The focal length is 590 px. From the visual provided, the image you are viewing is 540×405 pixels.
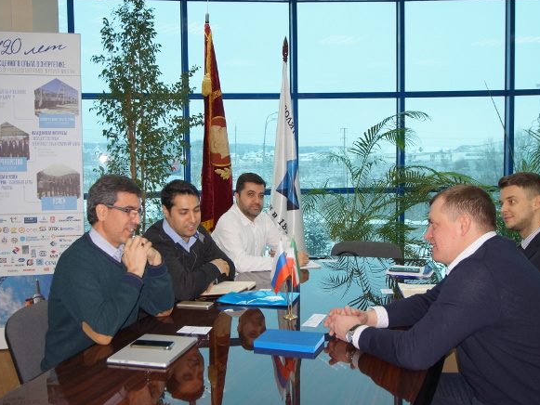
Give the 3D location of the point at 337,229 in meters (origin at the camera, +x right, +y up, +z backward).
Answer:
(0.74, -0.30, -6.41)

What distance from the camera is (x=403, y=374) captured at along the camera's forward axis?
1845mm

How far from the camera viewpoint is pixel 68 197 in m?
4.57

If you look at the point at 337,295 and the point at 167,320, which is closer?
the point at 167,320

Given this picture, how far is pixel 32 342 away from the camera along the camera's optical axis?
7.14ft

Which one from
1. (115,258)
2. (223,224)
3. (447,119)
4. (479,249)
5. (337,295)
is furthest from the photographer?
(447,119)

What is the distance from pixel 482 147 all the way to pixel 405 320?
5309mm

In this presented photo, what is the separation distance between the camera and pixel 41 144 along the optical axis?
4515 millimetres

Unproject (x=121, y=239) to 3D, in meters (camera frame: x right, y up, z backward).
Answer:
(-0.61, -0.15, -2.40)

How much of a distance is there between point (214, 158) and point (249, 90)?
125 centimetres

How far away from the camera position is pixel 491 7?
695 centimetres

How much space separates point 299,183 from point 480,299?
487 cm

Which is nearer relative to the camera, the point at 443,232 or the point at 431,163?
the point at 443,232

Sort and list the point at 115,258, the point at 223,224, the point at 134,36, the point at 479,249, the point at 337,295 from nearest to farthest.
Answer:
the point at 479,249
the point at 115,258
the point at 337,295
the point at 223,224
the point at 134,36

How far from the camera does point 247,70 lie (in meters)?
6.96

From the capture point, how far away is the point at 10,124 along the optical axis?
446cm

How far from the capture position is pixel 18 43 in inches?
175

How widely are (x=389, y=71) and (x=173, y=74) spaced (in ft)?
8.35

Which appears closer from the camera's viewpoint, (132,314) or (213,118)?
(132,314)

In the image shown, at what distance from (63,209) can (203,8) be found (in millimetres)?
3371

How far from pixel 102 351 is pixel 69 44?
128 inches

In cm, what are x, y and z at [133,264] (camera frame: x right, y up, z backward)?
(-52, -24, -223)

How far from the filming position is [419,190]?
5888 millimetres
